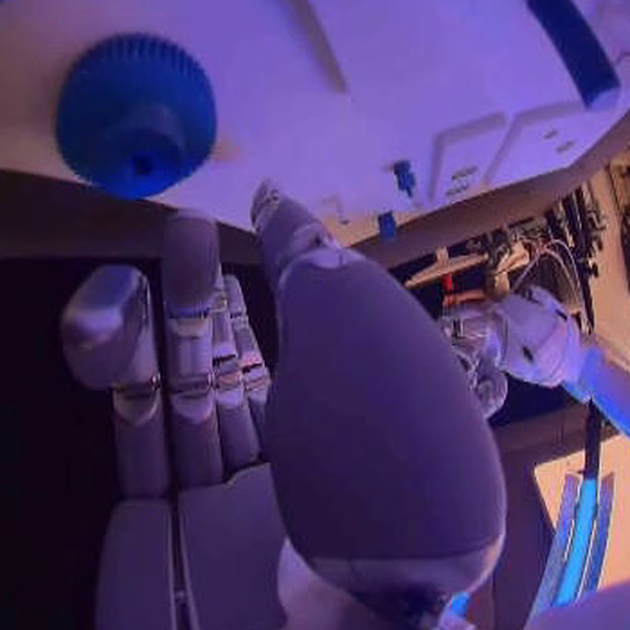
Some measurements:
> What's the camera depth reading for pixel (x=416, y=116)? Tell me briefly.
Close to 0.114 meters.
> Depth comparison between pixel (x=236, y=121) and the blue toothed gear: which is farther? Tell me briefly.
Pixel (x=236, y=121).
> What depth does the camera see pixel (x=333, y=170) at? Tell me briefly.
Looks like 0.152 meters.
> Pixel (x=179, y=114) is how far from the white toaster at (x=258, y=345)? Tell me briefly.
I can't see the white toaster here.
